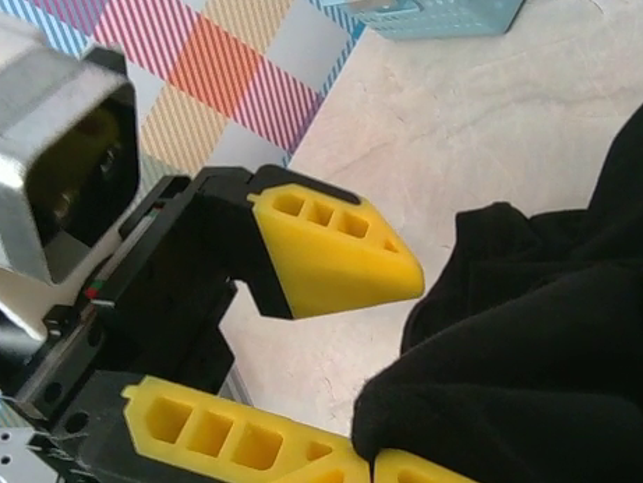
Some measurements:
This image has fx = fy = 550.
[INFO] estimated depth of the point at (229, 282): 0.22m
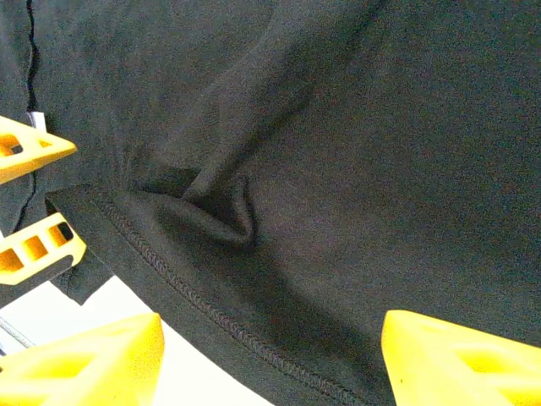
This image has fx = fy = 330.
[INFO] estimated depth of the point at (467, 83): 0.12m
